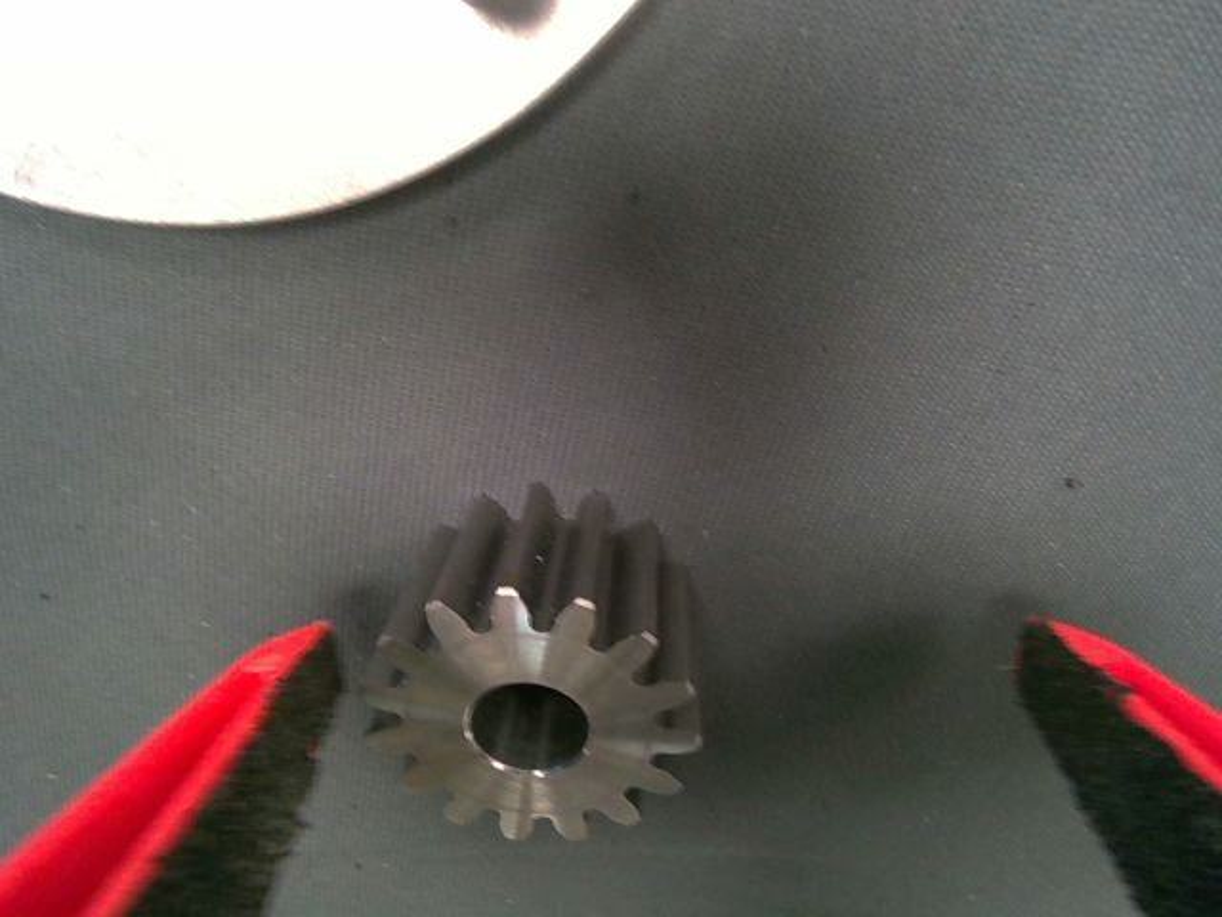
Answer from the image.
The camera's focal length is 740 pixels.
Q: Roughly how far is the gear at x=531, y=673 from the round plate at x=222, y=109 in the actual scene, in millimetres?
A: Best guess: 69 mm.
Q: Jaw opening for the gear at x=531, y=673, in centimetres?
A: roughly 3.8 cm
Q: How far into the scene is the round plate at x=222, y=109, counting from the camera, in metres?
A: Roughly 0.076 m from the viewpoint.
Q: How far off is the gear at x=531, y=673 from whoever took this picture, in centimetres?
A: I'd estimate 8.5 cm.
